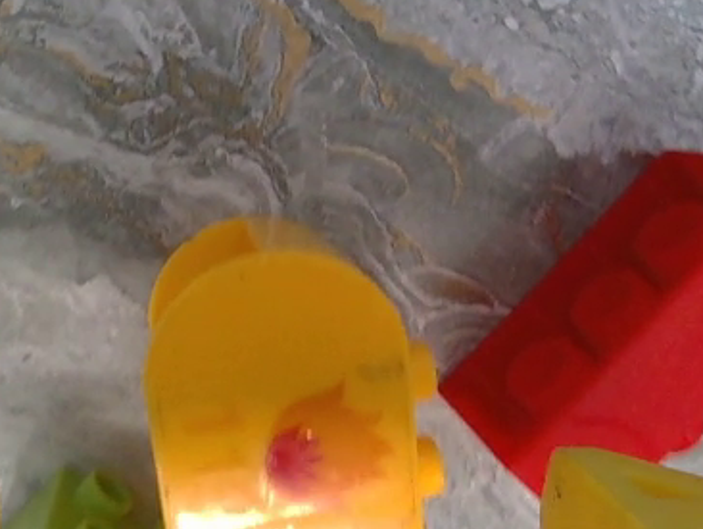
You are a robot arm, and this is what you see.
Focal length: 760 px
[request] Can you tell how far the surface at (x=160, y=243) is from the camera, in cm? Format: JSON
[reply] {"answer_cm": 13.0}
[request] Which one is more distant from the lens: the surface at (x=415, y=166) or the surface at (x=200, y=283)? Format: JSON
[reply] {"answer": "surface at (x=415, y=166)"}
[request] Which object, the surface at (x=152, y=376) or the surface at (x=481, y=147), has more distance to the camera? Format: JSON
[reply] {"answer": "surface at (x=481, y=147)"}
